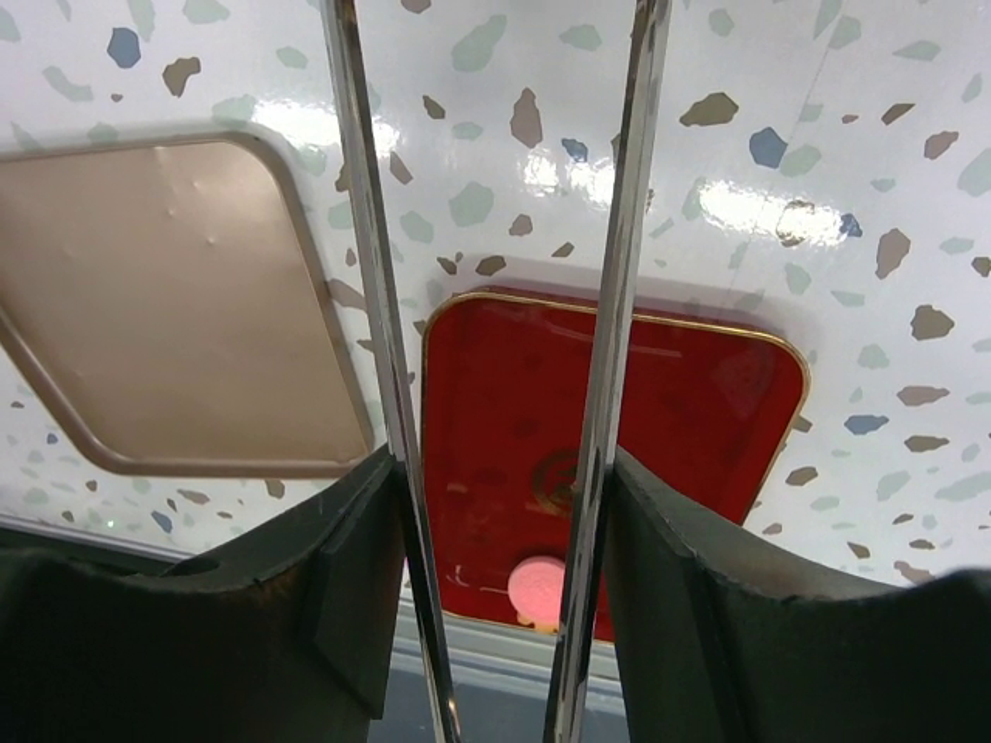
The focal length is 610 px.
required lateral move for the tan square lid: Left
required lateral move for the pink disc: Right
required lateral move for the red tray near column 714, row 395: Right
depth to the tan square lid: 30.4 centimeters
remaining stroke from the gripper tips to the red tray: 9.6 centimeters
